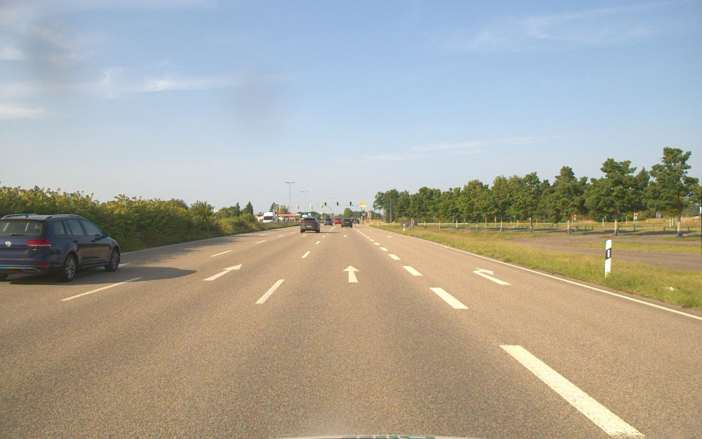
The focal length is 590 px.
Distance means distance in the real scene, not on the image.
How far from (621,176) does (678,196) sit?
28.1ft

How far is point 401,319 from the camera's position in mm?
9084

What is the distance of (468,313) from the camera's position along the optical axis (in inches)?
378

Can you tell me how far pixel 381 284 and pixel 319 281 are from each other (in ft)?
5.21

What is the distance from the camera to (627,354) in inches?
272

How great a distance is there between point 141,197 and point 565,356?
28.9m

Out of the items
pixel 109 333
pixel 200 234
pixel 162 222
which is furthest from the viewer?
pixel 200 234

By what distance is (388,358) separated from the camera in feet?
21.5

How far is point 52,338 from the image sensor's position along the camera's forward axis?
24.1 feet

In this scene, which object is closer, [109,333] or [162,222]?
[109,333]

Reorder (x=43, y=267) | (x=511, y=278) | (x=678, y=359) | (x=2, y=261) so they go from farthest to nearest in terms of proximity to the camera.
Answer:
(x=511, y=278)
(x=43, y=267)
(x=2, y=261)
(x=678, y=359)

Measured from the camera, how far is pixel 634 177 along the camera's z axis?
6451 cm

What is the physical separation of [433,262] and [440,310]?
10689 mm

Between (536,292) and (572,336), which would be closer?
(572,336)

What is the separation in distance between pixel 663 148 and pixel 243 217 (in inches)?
1715

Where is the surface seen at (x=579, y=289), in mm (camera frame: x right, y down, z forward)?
(5012, 1568, 13275)

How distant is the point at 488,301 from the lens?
11.0m

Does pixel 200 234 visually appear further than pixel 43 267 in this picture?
Yes

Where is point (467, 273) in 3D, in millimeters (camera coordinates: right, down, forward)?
(3136, 1567, 16770)

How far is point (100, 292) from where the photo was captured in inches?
459

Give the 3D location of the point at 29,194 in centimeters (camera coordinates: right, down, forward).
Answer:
(-1049, -66, 1893)

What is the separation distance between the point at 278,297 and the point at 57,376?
5.98 metres

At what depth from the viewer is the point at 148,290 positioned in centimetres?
1228
